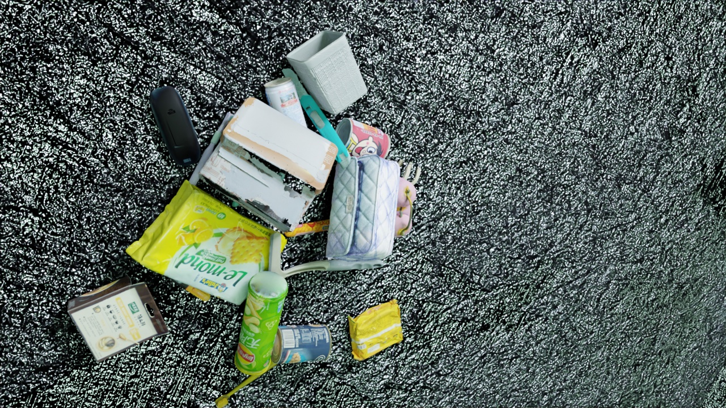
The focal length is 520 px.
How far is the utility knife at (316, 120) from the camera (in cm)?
93.1
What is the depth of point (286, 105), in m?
0.90
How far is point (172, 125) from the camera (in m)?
0.84
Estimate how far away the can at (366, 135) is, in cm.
99.4
